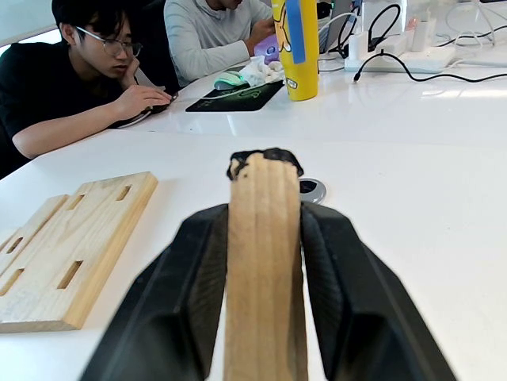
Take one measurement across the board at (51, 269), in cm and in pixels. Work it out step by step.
Actual size ~ 23.6 cm
Edge pixels: (18, 331), (98, 181)
Size in the image = sqrt((98 - 18)**2 + (331 - 181)**2) = 170 px
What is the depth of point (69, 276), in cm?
27.0
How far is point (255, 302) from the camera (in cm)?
7.8
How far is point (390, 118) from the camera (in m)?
0.405
